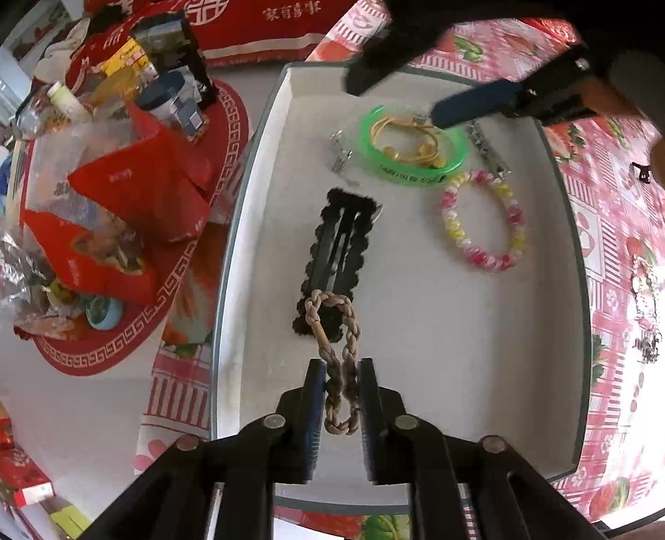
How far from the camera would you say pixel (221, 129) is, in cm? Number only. 47.6
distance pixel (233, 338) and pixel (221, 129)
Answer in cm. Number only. 48.7
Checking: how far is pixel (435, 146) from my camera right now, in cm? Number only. 18.3
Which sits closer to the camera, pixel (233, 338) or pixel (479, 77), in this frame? pixel (233, 338)
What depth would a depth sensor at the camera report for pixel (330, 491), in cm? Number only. 11.7
